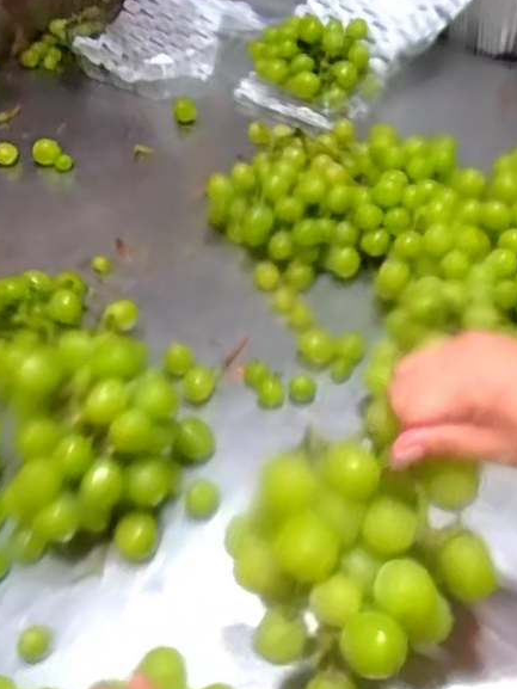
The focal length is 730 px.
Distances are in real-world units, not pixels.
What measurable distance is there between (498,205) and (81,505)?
1.322ft

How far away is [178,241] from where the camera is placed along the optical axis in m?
0.75

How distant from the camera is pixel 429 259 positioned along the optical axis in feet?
1.92

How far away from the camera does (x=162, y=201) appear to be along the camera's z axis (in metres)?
0.80

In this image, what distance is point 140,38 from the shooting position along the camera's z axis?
0.95 meters

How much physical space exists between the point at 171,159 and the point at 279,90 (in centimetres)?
14.7

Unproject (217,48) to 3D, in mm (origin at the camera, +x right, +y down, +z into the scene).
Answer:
(-51, -373, 897)

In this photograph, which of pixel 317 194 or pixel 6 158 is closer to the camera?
pixel 317 194

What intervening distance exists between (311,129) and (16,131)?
0.35 meters

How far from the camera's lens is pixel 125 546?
1.603ft

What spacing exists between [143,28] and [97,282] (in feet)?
1.40

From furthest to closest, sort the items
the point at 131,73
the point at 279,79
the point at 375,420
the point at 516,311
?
the point at 131,73 > the point at 279,79 > the point at 516,311 > the point at 375,420

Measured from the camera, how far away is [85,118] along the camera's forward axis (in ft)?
2.85

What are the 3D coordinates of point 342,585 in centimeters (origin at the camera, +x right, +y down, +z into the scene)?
(3.9, 11.1, 34.2)

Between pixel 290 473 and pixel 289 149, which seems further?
pixel 289 149

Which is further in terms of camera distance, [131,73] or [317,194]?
[131,73]

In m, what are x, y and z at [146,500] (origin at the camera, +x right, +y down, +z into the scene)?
(-0.072, 0.101, 0.484)

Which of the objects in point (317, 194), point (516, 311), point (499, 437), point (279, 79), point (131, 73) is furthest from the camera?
point (131, 73)

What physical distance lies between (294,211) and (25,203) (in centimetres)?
32.5

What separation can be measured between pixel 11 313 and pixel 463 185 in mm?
402

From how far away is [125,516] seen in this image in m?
0.48

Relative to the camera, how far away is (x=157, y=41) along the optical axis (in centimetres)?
94.9

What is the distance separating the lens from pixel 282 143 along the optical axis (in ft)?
2.35
